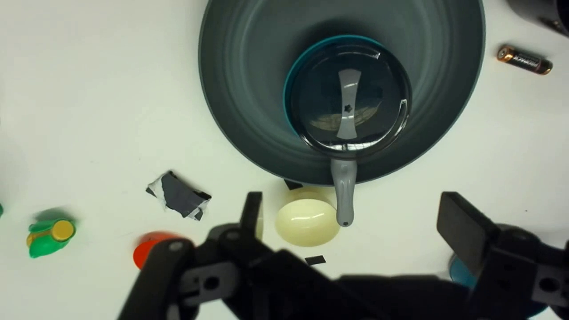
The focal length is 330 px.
- farther from viewpoint the cream bowl seen at (306, 224) vs the battery seen at (525, 60): the cream bowl
- lens-to-lid seen at (318, 97) distance: 12 in
- estimated depth of the spot at (286, 244): 19 in
